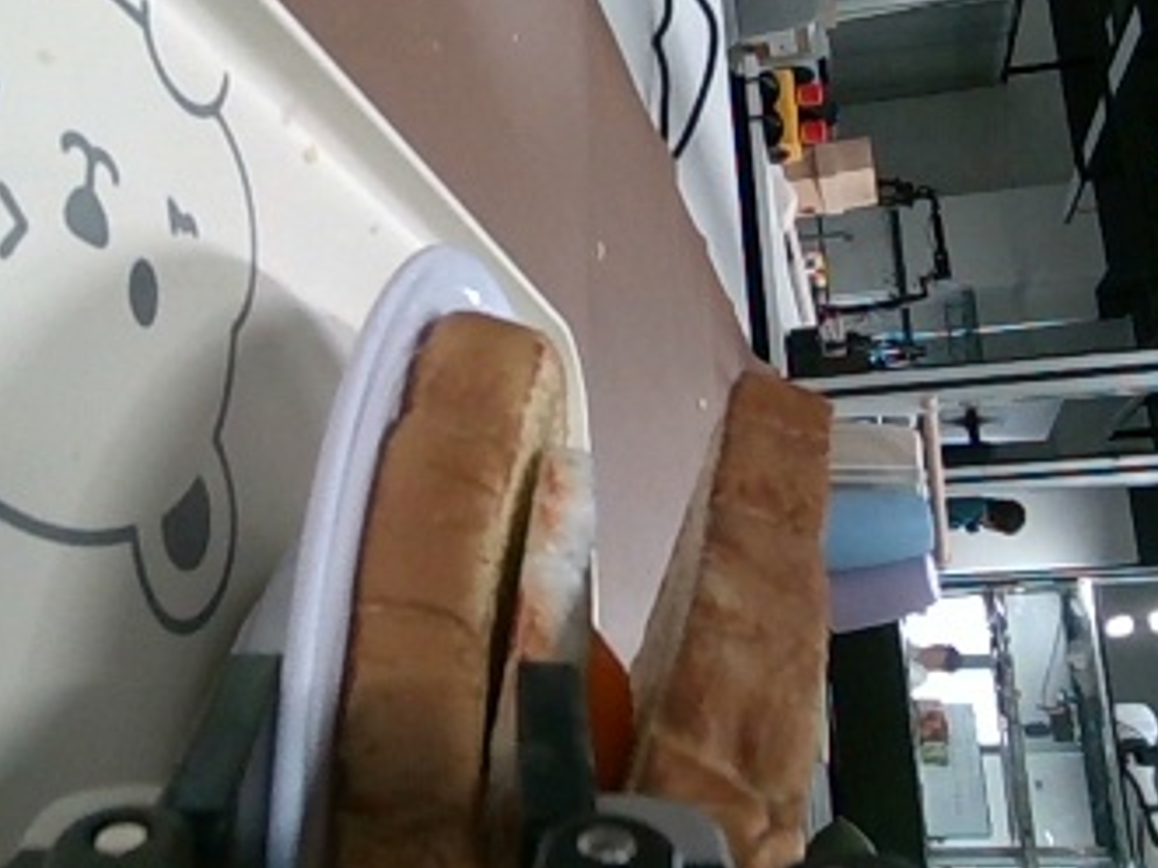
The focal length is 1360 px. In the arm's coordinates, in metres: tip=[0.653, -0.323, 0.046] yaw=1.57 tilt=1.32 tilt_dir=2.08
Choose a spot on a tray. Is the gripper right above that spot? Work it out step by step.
Tray: pixel (68, 222)
Spot straight below the gripper: (401, 784)
Error right in the picture: about -0.012 m
Error up in the picture: about 0.077 m
Picture right, in the arm's axes = (cos(yaw), sin(yaw)) = (cos(1.57), sin(1.57)) = (0.001, 1.000)
Picture up, in the arm's axes = (-sin(yaw), cos(yaw)) = (-1.000, 0.001)
Move = error right * picture right + error up * picture up = -0.012 * (0.001, 1.000) + 0.077 * (-1.000, 0.001) = (-0.077, -0.012) m
Goal = tip + move = (0.653, -0.323) + (-0.077, -0.012) = (0.576, -0.335) m
Distance to move = sqrt((-0.077)^2 + (-0.012)^2) = 0.078 m
Lined up (within 0.02 m)? 0.078 >= 0.02, so no
